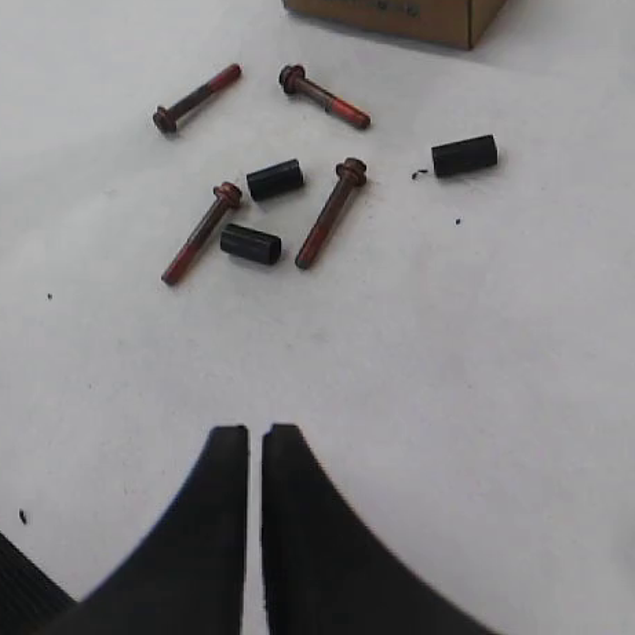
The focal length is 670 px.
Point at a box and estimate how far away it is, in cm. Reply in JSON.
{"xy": [446, 8], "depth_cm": 42.6}
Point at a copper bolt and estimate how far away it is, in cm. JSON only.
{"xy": [294, 83], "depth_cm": 46.0}
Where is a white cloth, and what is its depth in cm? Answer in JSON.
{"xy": [478, 373], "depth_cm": 33.4}
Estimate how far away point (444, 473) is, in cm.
31.5
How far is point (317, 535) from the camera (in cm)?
7.7
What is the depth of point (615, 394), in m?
0.311
